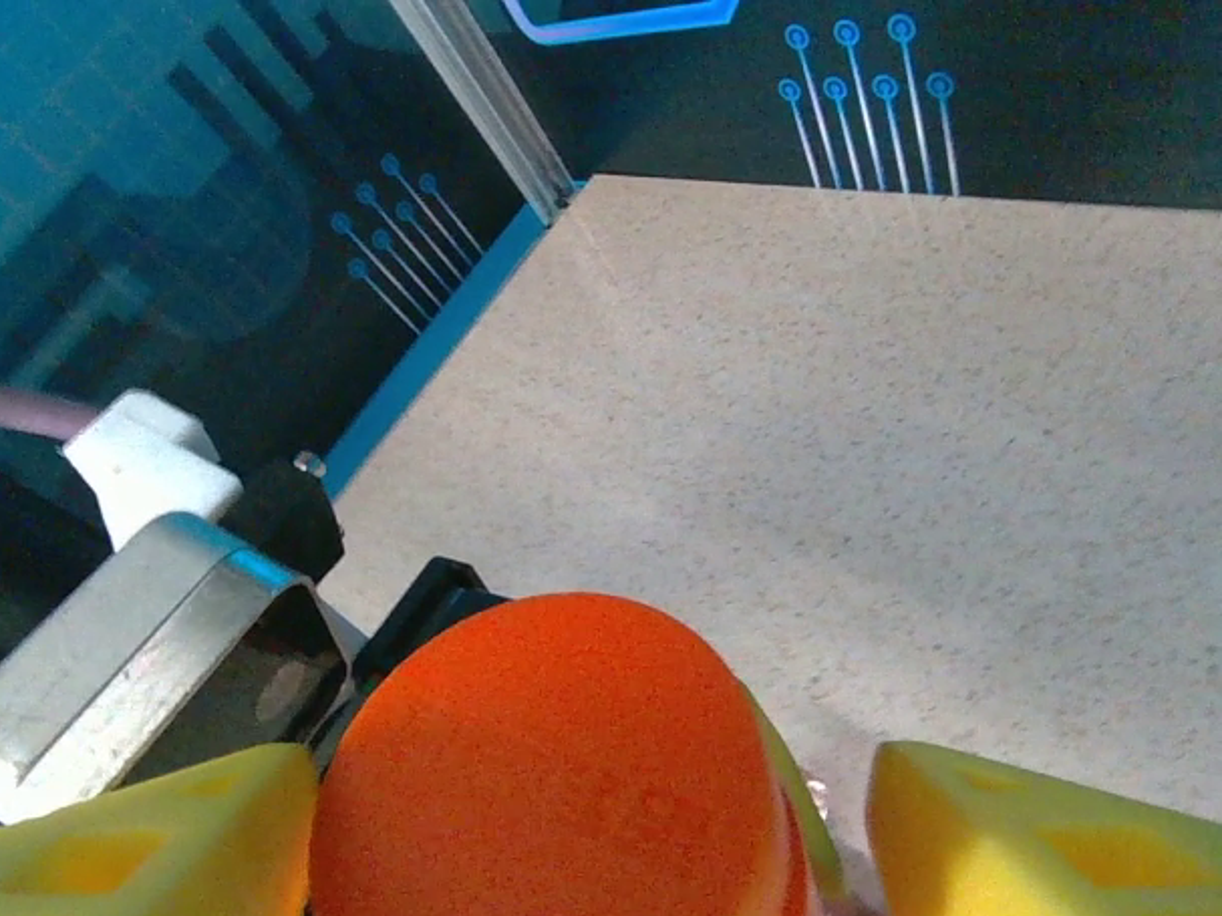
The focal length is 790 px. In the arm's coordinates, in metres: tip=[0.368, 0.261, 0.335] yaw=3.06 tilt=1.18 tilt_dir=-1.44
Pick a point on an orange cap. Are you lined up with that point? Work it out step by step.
Orange cap: at (552, 794)
Going straight down, the gripper lands at: (592, 783)
Error right in the picture ≈ 0.003 m
Error up in the picture ≈ -0.006 m
Picture right, in the arm's axes = (cos(yaw), sin(yaw)) = (cos(3.06), sin(3.06)) = (-0.997, 0.082)
Picture up, in the arm's axes = (-sin(yaw), cos(yaw)) = (-0.082, -0.997)
Move = error right × picture right + error up × picture up = 0.003 × (-0.997, 0.082) + (-0.006) × (-0.082, -0.997) = (-0.002, 0.006) m
New position = tip + move = (0.368, 0.261) + (-0.002, 0.006) = (0.366, 0.267) m
Distance to move = √((-0.002)² + 0.006²) = 0.006 m
Lined up (within 0.02 m)? 0.006 < 0.02, so yes
